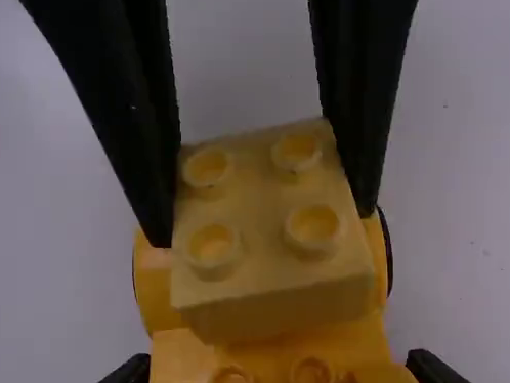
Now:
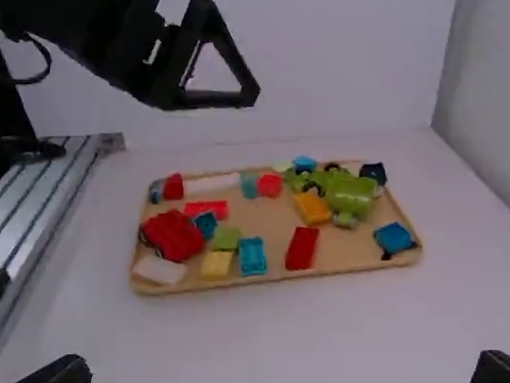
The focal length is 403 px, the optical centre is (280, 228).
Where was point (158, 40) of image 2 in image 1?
moved
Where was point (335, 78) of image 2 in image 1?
out of view
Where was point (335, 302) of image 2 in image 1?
out of view
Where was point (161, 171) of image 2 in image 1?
out of view
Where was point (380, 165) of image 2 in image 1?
out of view
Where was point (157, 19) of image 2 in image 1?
moved
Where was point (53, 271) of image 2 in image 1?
out of view
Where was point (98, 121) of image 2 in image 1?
out of view
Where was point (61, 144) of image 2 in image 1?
out of view
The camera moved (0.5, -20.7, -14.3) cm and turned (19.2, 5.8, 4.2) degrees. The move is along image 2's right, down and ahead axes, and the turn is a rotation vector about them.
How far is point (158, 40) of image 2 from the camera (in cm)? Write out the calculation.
Match in image 1: it moved, so can't triangulate
Depth by eye: about 23.8 cm
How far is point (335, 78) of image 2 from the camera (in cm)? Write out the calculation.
Match in image 1: out of view, so can't triangulate
Depth by eye: about 75.5 cm
